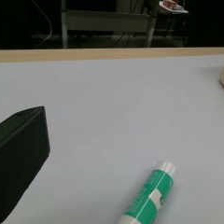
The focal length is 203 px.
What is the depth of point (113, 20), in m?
1.61
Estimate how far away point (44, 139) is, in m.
0.08
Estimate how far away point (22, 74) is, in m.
0.34
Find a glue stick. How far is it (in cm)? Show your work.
Position in the image: (149, 193)
Endpoints: (140, 190), (161, 205)
Apparent span = sqrt((161 - 140)^2 + (205 - 190)^2) = 26 px
True span: about 2.3 cm
Depth = focal length * true span / apparent span = 203 * 2.3 / 26 = 18.0 cm
